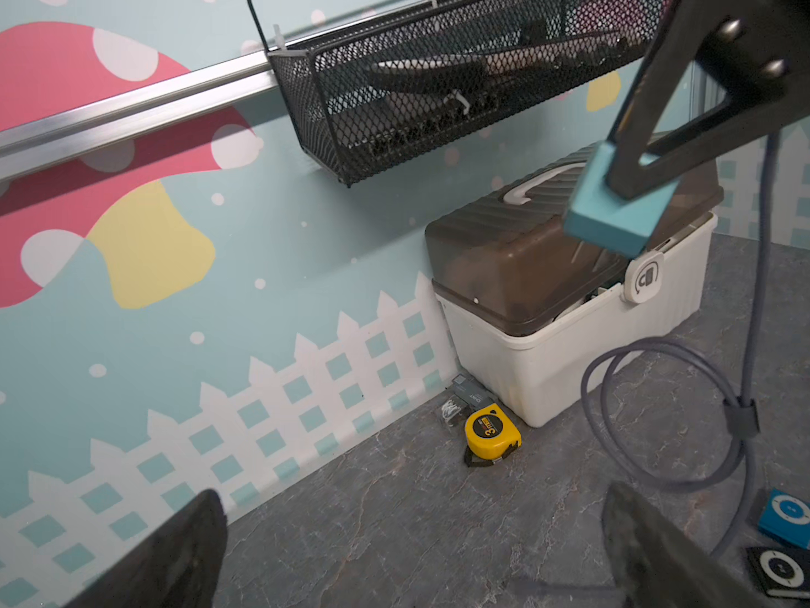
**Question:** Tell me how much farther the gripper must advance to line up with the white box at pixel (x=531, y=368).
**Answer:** 0.253 meters

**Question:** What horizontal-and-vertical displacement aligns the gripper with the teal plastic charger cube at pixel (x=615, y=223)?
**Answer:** Right: 0.104 meters / up: 0.037 meters

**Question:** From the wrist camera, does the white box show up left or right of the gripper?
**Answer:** Right

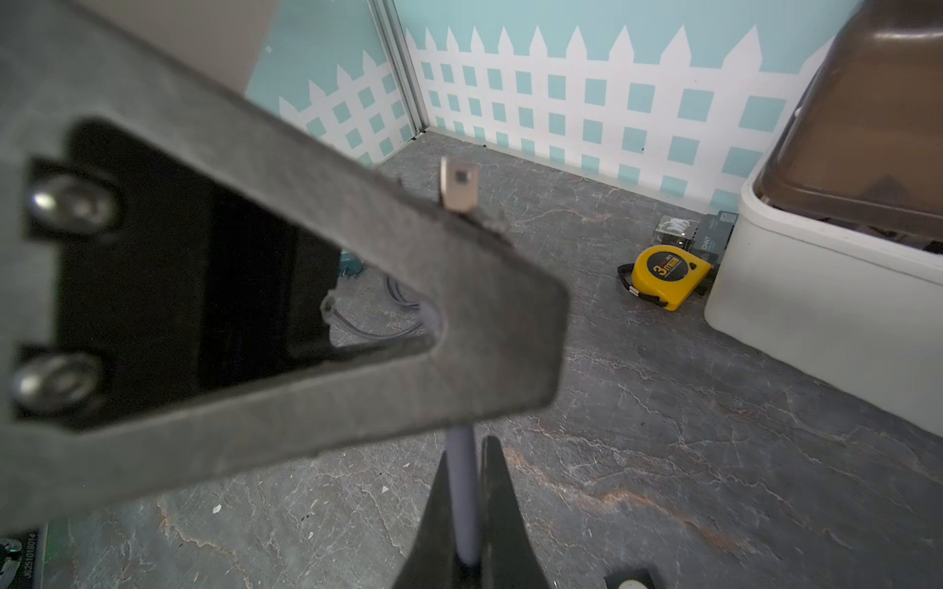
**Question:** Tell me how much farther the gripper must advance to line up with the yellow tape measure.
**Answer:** 0.226 meters

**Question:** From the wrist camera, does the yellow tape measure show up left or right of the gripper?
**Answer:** Right

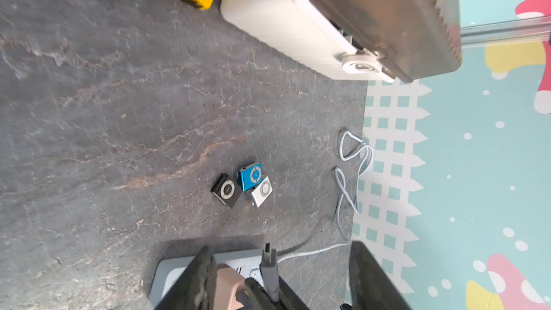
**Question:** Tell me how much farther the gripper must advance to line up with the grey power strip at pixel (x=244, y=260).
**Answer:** 0.158 meters

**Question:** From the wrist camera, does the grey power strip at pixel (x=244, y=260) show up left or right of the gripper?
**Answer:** Left

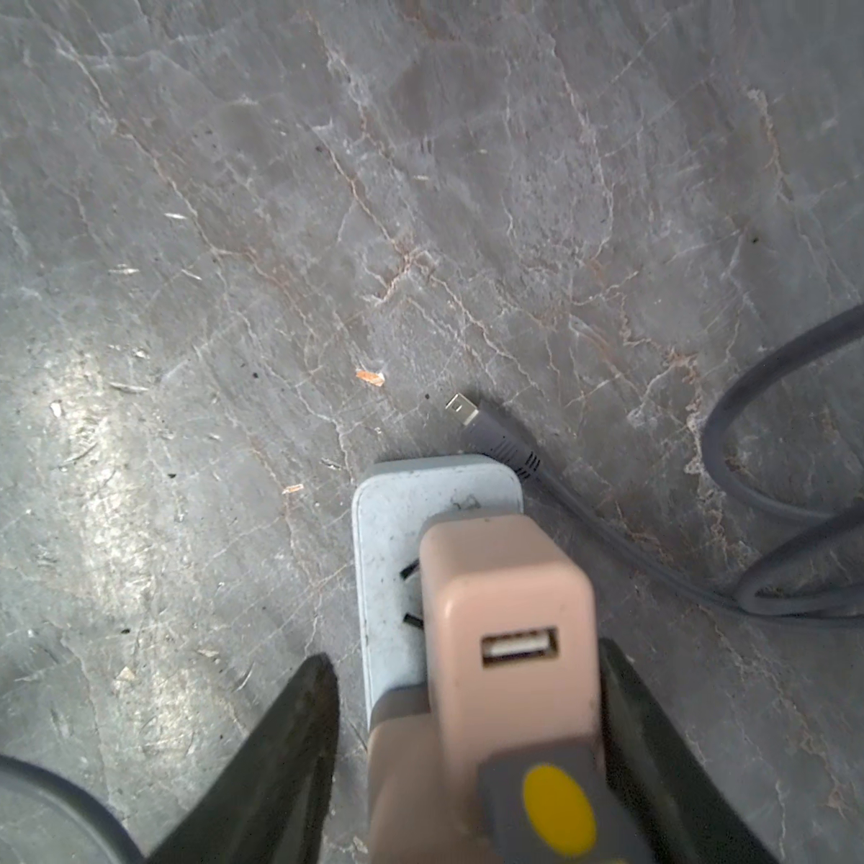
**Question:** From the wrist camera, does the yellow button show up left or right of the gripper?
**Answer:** Right

